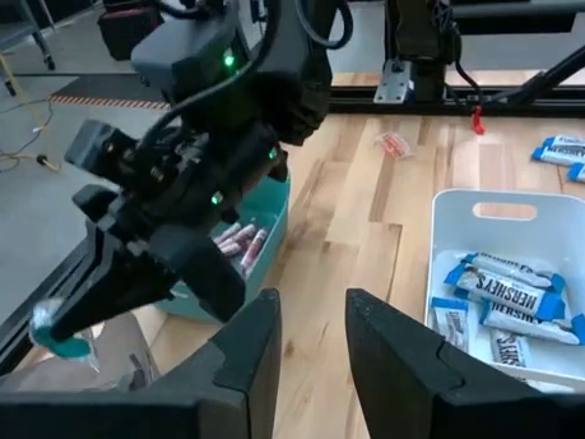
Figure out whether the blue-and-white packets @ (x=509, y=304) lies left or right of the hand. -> Right for the blue-and-white packets @ (x=509, y=304).
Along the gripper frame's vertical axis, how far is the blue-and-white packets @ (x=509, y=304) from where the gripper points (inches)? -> It's 5.2in down.
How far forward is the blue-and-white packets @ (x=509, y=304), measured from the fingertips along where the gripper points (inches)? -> That'd be 9.2in.
